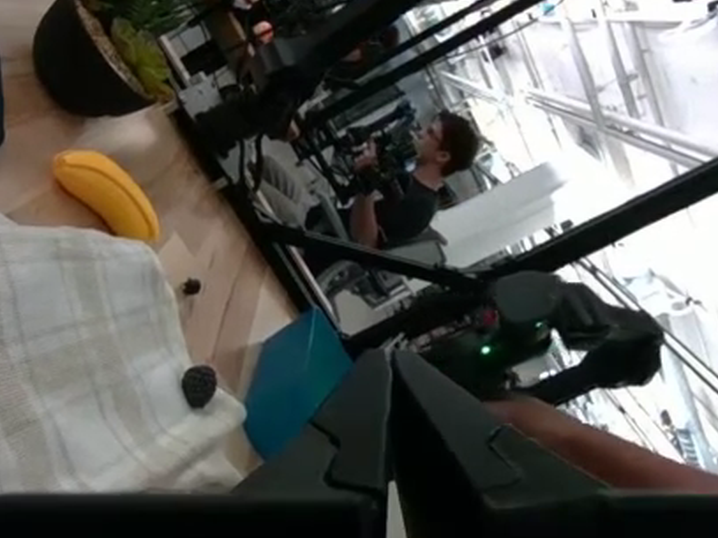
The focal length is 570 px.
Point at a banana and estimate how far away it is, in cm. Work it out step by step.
Pixel: (92, 179)
Opposite edges: (62, 152), (158, 235)
Span in the image = sqrt((158 - 62)^2 + (235 - 152)^2) = 127 px
Actual span: about 8.7 cm
Distance = focal length * actual span / span in the image = 570 * 8.7 / 127 = 39.0 cm
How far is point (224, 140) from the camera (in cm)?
75.2
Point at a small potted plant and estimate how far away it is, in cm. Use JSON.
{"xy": [101, 64], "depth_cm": 43.1}
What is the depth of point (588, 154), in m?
4.220
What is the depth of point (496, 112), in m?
4.391
